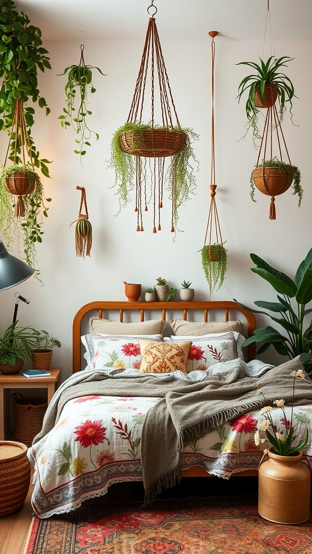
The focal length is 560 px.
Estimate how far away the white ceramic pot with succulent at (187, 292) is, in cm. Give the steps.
Edges: (184, 280), (184, 301)
Physical size: about 18.2 cm
Size in the image = 301 - 280 = 21 px
Distance = focal length * physical size / size in the image = 560 * 18.2 / 21 = 485.3 cm
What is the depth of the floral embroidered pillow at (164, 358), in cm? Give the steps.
Edges: (139, 346), (191, 346)
Physical size: about 37.8 cm
Size in the image = 191 - 139 = 52 px
Distance = focal length * physical size / size in the image = 560 * 37.8 / 52 = 407.1 cm
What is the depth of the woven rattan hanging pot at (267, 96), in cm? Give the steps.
Edges: (266, 84), (266, 108)
Physical size: about 17.0 cm
Size in the image = 108 - 84 = 24 px
Distance = focal length * physical size / size in the image = 560 * 17.0 / 24 = 396.7 cm
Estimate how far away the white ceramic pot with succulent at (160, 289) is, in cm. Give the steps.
Edges: (161, 277), (161, 301)
Physical size: about 20.5 cm
Size in the image = 301 - 277 = 24 px
Distance = focal length * physical size / size in the image = 560 * 20.5 / 24 = 478.3 cm
